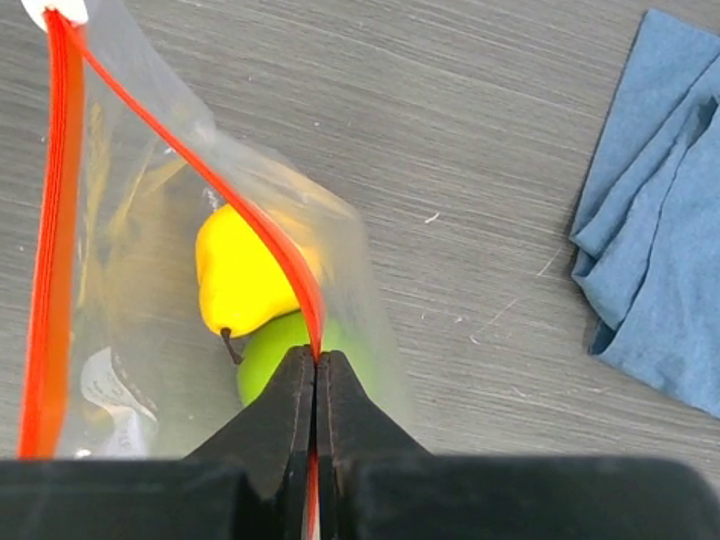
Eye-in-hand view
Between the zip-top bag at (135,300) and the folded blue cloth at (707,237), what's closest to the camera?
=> Between the zip-top bag at (135,300) and the folded blue cloth at (707,237), the lens is nearest to the zip-top bag.
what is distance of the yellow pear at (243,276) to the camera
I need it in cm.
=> The z-distance from the camera to the yellow pear at (243,276) is 32.7 centimeters.
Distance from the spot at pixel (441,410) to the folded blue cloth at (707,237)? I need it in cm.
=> Taking depth into account, the folded blue cloth at (707,237) and the spot at pixel (441,410) are 23.2 centimeters apart.
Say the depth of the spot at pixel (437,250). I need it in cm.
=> The spot at pixel (437,250) is at a depth of 42.1 centimeters.
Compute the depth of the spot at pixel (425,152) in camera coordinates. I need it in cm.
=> As far as I can tell, the spot at pixel (425,152) is 42.8 centimeters from the camera.
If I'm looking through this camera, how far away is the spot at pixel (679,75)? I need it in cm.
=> The camera sees the spot at pixel (679,75) at a depth of 47.0 centimeters.
